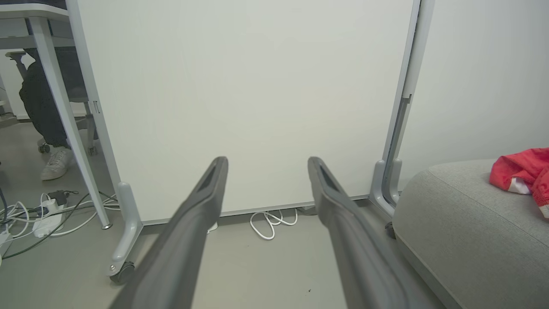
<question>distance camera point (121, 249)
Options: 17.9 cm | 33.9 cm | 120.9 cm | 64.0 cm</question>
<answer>64.0 cm</answer>
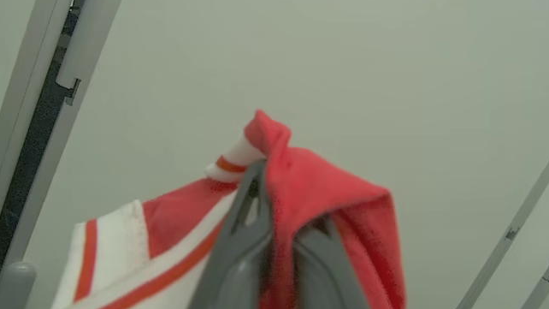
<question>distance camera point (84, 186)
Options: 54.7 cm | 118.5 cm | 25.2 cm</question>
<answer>54.7 cm</answer>
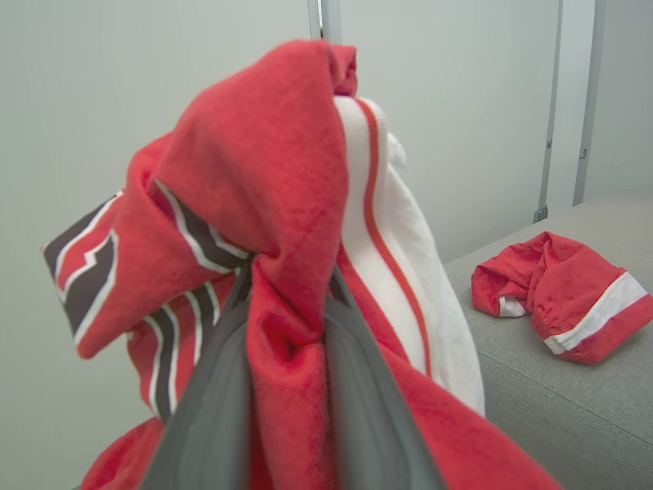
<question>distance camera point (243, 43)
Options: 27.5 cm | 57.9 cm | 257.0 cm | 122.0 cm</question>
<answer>57.9 cm</answer>
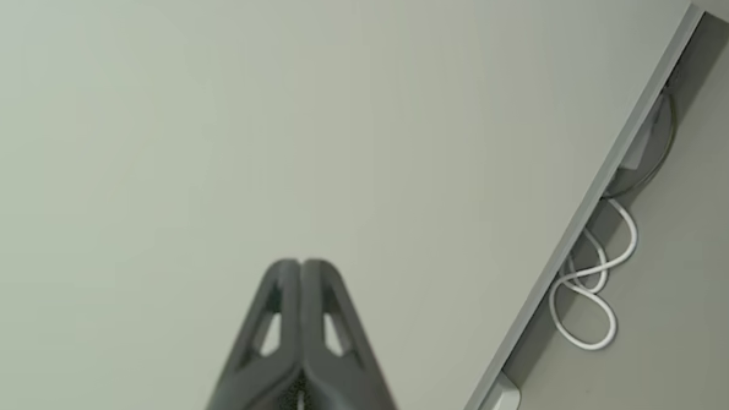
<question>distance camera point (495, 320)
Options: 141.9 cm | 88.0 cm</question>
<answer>88.0 cm</answer>
